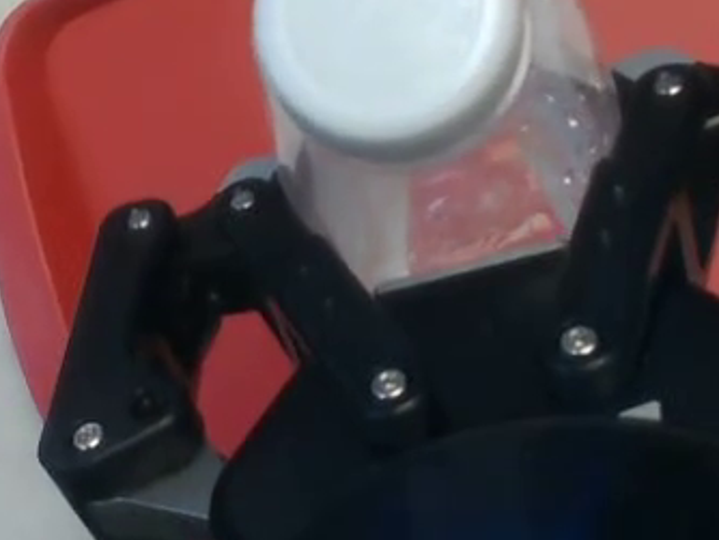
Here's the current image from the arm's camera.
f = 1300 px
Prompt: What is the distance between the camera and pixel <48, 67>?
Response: 51.5 cm

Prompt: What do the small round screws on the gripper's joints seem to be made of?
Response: They seem to be made of shiny metal.

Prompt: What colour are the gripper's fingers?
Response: The gripper's fingers are mostly black.

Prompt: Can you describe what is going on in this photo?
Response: A black robotic gripper is positioned around a clear container with a white, rounded top. Behind them is a red surface with a raised, rounded edge, and a pale surface shows at the left side.

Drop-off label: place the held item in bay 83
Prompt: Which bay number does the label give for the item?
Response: Bay 83

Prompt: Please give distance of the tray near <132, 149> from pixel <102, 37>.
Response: 4.7 cm

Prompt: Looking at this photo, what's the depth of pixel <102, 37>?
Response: 51.5 cm

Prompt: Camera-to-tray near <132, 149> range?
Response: 51.2 cm

